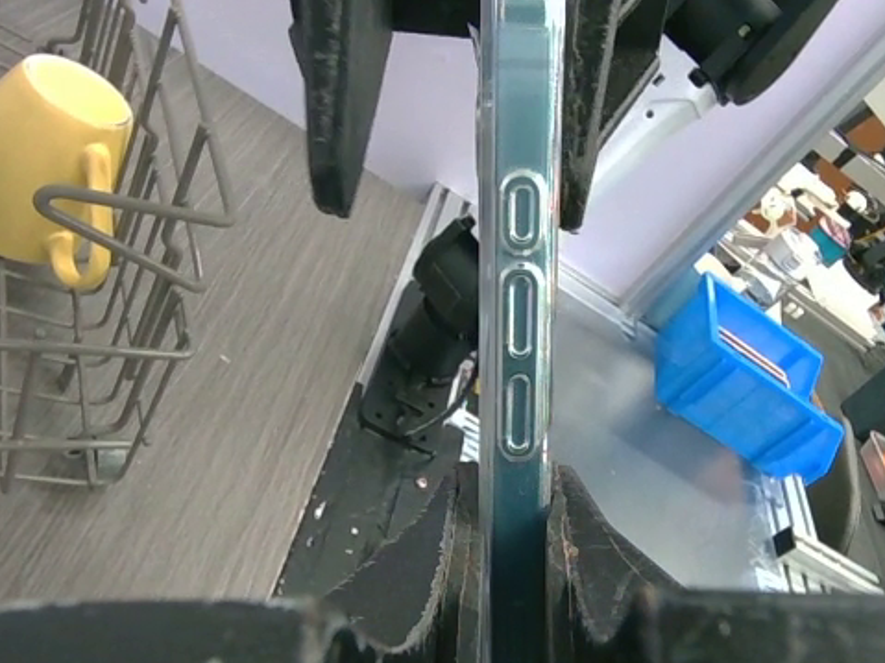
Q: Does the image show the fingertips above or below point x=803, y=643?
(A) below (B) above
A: (B)
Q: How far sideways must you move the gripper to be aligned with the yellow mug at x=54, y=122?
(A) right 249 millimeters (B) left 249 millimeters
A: (B)
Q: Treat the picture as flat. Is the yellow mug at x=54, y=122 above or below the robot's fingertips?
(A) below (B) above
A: (B)
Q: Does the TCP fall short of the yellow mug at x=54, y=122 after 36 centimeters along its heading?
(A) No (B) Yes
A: (A)
